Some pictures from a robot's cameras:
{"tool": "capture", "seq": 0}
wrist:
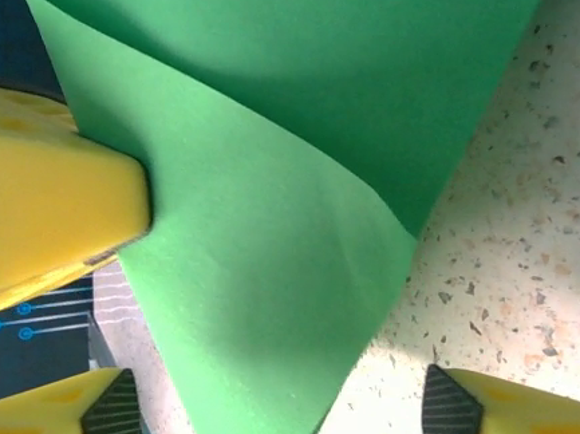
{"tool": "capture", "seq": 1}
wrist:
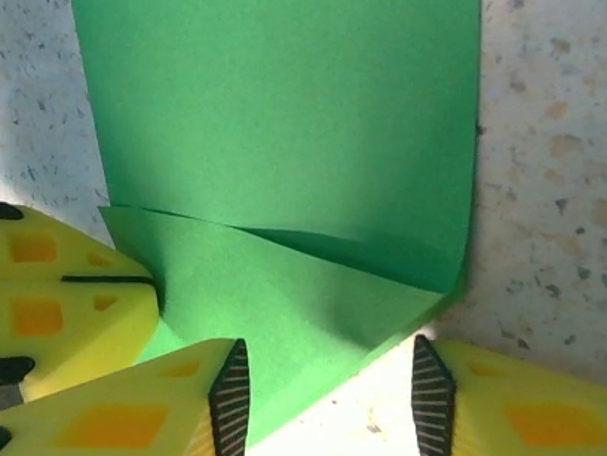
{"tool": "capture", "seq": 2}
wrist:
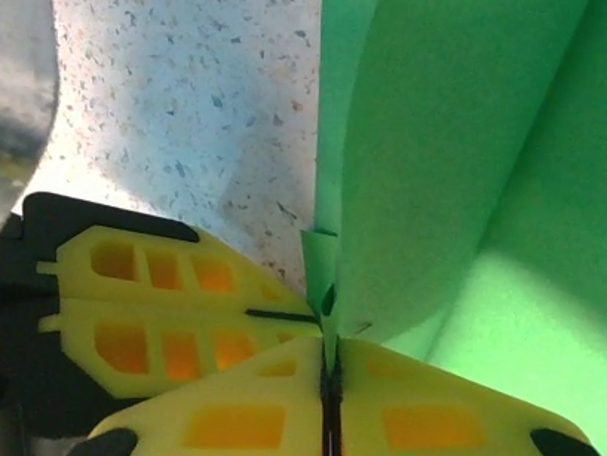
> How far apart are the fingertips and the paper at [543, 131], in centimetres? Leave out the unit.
5.2
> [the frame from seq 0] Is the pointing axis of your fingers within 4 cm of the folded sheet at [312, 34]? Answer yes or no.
no
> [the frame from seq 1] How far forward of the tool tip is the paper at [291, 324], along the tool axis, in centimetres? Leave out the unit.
1.8
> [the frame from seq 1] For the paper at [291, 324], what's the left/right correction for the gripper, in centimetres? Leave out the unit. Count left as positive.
0.8
